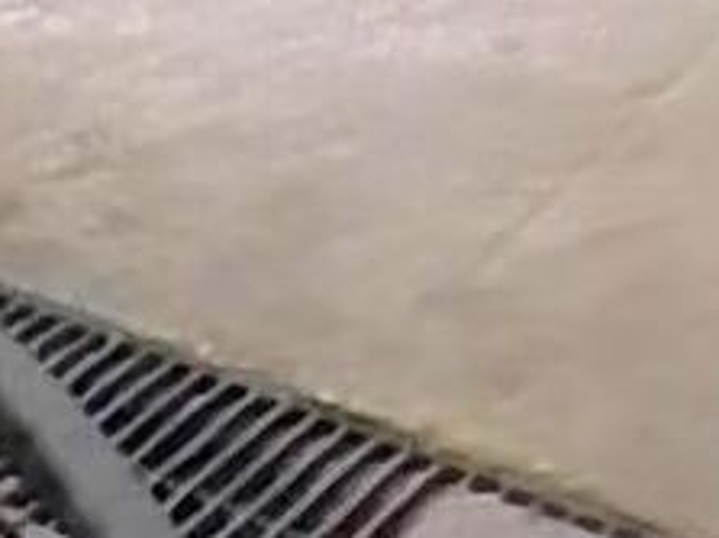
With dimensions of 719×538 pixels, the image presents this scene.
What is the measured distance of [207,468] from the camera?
2.393 meters

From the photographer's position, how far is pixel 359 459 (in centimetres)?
239.3

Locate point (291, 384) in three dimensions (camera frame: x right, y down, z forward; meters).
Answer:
(-0.080, 0.138, 2.522)

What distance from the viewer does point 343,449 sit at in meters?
2.406

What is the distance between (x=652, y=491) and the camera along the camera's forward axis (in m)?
2.329

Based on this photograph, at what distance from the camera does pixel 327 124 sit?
297.5cm

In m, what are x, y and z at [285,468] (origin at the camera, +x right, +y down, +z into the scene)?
(-0.083, 0.226, 2.387)

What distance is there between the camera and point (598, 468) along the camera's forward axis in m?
2.356

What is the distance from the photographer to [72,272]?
2744 millimetres

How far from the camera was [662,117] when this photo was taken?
292.7 cm

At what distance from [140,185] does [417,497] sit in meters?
0.767

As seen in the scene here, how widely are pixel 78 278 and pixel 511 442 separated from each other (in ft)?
2.205

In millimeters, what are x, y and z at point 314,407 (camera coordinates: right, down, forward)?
(-52, 161, 2471)

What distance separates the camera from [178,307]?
2.669 m
